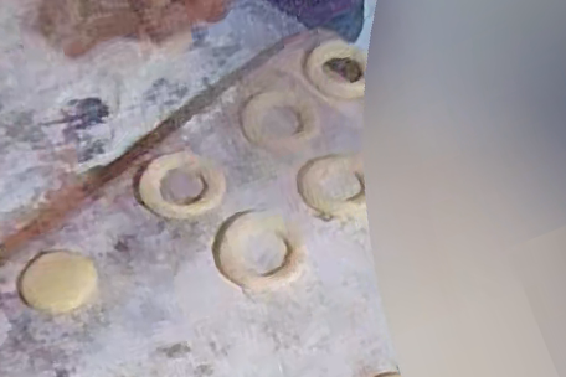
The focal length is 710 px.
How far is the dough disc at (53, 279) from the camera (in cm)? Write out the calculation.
Opposite edges: (17, 283), (98, 283)
Real size: about 5.7 cm
Size in pixels = 98 - 17 = 81 px
Depth = focal length * real size / size in pixels = 710 * 5.7 / 81 = 50.0 cm
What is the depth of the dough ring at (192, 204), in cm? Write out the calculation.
Opposite edges: (136, 185), (225, 185)
Real size: about 7.0 cm
Size in pixels = 225 - 136 = 89 px
Depth = focal length * real size / size in pixels = 710 * 7.0 / 89 = 55.8 cm
